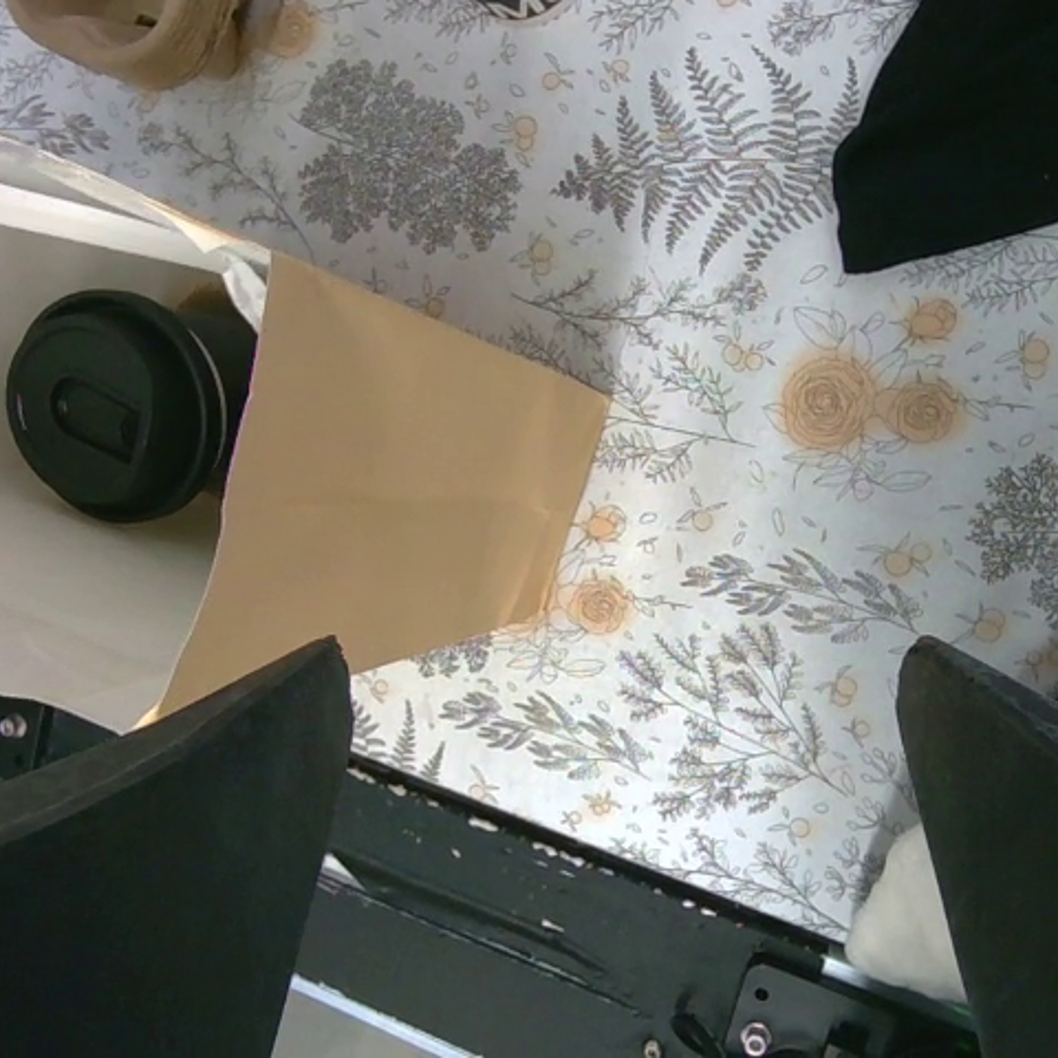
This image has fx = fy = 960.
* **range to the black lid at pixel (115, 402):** 13.8 in
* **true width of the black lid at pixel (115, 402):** 3.3 in
